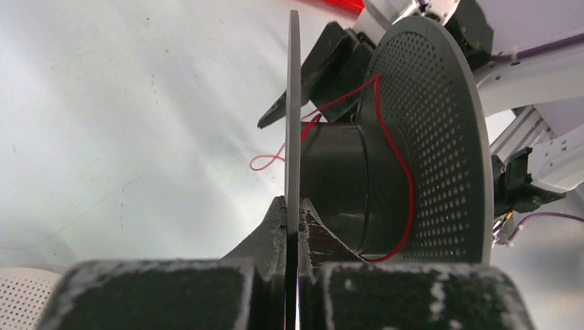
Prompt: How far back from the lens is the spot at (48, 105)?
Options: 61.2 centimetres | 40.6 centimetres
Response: 40.6 centimetres

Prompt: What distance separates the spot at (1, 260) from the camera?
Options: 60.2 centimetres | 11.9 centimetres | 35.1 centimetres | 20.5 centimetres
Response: 35.1 centimetres

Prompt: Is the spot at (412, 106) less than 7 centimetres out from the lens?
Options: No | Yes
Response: No

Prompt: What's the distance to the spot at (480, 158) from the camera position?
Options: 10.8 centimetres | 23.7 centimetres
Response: 10.8 centimetres

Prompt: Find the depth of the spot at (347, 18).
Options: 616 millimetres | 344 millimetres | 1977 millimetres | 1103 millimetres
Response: 616 millimetres

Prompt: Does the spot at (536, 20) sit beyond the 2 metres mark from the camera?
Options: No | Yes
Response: No

